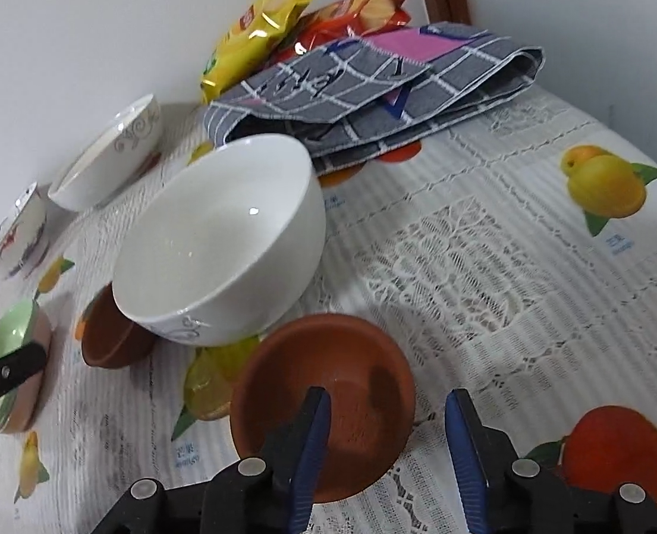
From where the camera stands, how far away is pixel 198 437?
16.3 centimetres

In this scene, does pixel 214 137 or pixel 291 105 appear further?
pixel 291 105

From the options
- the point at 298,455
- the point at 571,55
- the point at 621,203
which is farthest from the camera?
the point at 571,55

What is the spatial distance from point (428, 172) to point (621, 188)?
4.74 inches

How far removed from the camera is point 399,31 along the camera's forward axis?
29.9 centimetres

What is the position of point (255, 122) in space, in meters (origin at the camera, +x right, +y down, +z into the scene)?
(-0.051, -0.096, 0.228)

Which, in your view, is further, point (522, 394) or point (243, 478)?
point (522, 394)

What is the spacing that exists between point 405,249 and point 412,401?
9.3cm

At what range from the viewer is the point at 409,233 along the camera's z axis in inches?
7.55

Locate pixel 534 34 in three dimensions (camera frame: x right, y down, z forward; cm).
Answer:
(24.6, -31.3, 34.8)

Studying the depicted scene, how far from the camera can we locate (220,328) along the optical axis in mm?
147

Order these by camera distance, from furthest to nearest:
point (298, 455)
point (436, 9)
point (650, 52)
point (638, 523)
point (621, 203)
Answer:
point (436, 9) → point (650, 52) → point (621, 203) → point (298, 455) → point (638, 523)

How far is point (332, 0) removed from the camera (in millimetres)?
459

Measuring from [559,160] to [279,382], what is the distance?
0.671 feet

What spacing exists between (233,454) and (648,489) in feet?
0.58

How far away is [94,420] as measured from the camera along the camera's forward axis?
7.92 inches

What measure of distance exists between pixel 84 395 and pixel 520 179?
1.094ft

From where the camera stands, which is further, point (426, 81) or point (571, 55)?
point (571, 55)

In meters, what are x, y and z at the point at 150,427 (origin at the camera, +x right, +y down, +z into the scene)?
(-0.106, 0.087, 0.179)

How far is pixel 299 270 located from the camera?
0.502 ft

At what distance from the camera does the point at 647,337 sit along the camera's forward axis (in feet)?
0.36

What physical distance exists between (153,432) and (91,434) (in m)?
0.07

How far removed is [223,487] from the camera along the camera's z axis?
0.212ft
